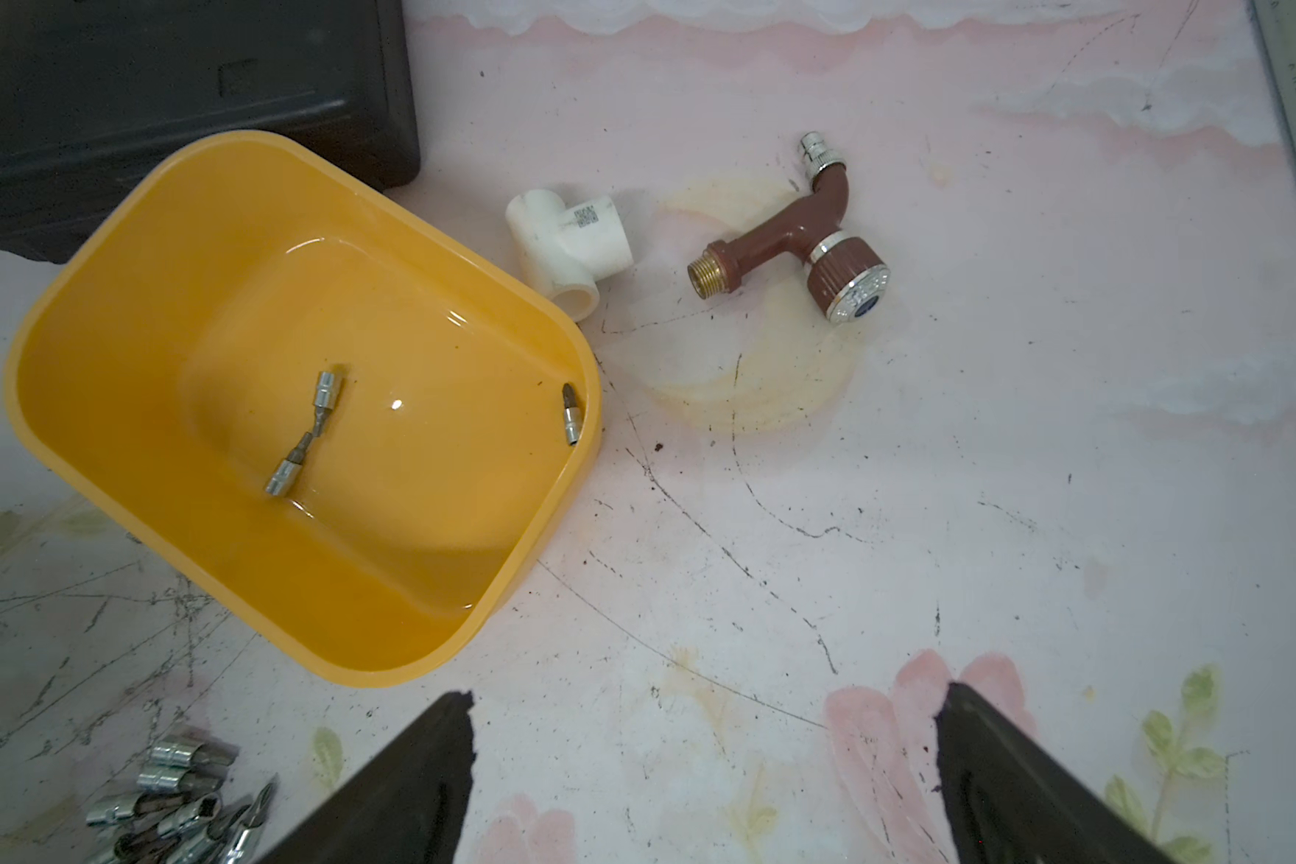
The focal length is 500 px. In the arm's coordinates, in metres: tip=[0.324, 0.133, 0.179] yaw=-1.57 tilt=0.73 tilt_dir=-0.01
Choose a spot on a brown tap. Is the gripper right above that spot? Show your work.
Brown tap: pixel (847, 281)
Where the gripper would land: (700, 629)
Error right in the picture ≈ 0.073 m
Error up in the picture ≈ 0.160 m
Picture right, in the arm's axes = (cos(yaw), sin(yaw)) = (cos(-1.57), sin(-1.57)) = (0.001, -1.000)
Picture up, in the arm's axes = (-sin(yaw), cos(yaw)) = (1.000, 0.001)
Move = error right × picture right + error up × picture up = 0.073 × (0.001, -1.000) + 0.160 × (1.000, 0.001) = (0.160, -0.073) m
Target = tip + move = (0.324, 0.133) + (0.160, -0.073) = (0.484, 0.060) m
Length of the move = √(0.160² + (-0.073)²) = 0.176 m
Lined up (within 0.02 m)? 0.176 ≥ 0.02, so no
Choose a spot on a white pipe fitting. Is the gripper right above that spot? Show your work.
White pipe fitting: pixel (571, 244)
Where the gripper would land: (700, 629)
Error right in the picture ≈ -0.068 m
Error up in the picture ≈ 0.179 m
Picture right, in the arm's axes = (cos(yaw), sin(yaw)) = (cos(-1.57), sin(-1.57)) = (0.001, -1.000)
Picture up, in the arm's axes = (-sin(yaw), cos(yaw)) = (1.000, 0.001)
Move = error right × picture right + error up × picture up = -0.068 × (0.001, -1.000) + 0.179 × (1.000, 0.001) = (0.179, 0.068) m
Target = tip + move = (0.324, 0.133) + (0.179, 0.068) = (0.503, 0.201) m
Length of the move = √(0.179² + 0.068²) = 0.191 m
Lined up (within 0.02 m)? 0.191 ≥ 0.02, so no
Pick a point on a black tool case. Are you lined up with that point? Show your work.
Black tool case: pixel (125, 78)
Where the gripper would land: (700, 629)
Error right in the picture ≈ -0.285 m
Error up in the picture ≈ 0.242 m
Picture right, in the arm's axes = (cos(yaw), sin(yaw)) = (cos(-1.57), sin(-1.57)) = (0.001, -1.000)
Picture up, in the arm's axes = (-sin(yaw), cos(yaw)) = (1.000, 0.001)
Move = error right × picture right + error up × picture up = -0.285 × (0.001, -1.000) + 0.242 × (1.000, 0.001) = (0.242, 0.285) m
Target = tip + move = (0.324, 0.133) + (0.242, 0.285) = (0.566, 0.418) m
Length of the move = √(0.242² + 0.285²) = 0.374 m
Lined up (within 0.02 m)? 0.374 ≥ 0.02, so no
